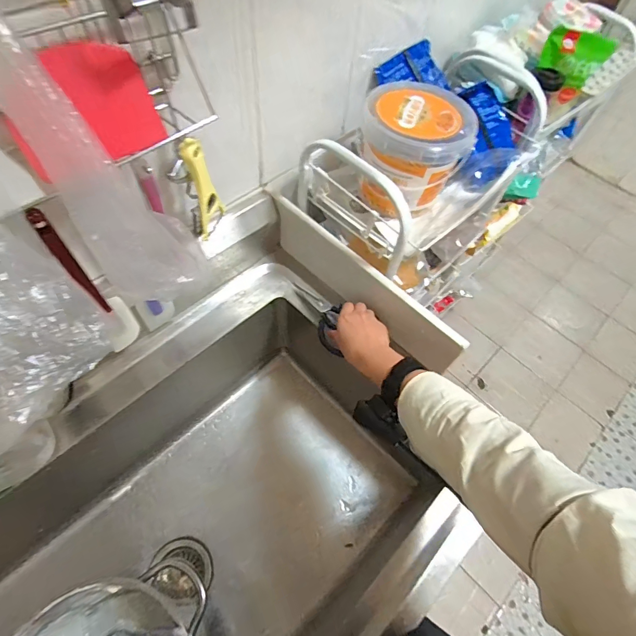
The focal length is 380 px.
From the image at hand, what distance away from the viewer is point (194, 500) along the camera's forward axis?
2.344 feet

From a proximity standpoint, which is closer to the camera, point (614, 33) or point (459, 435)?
point (459, 435)

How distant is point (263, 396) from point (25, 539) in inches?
19.15

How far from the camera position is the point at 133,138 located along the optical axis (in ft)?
1.286

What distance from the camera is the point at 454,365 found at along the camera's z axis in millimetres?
1474

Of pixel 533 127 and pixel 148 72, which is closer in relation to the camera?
pixel 148 72

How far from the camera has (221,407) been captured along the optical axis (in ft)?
2.636

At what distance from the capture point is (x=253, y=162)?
61.6 cm

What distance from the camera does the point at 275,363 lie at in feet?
2.784

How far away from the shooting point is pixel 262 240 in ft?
2.369

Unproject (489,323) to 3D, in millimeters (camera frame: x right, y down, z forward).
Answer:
(712, 23, 1586)

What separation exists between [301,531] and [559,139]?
1020 millimetres

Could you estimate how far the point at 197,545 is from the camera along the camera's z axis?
0.675 m

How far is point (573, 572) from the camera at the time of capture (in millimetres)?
233

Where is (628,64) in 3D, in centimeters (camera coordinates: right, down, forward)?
(64.9, -52.9, 79.8)

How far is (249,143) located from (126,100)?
0.778 ft

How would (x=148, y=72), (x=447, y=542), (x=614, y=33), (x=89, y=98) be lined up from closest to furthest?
(x=89, y=98), (x=148, y=72), (x=447, y=542), (x=614, y=33)

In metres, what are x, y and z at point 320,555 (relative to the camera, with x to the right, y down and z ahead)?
(0.005, 0.427, 0.686)

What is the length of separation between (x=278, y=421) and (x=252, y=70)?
0.611 m

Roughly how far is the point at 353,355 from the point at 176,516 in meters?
0.464

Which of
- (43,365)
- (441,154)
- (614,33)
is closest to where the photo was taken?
(43,365)

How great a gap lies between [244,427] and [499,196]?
73.8cm
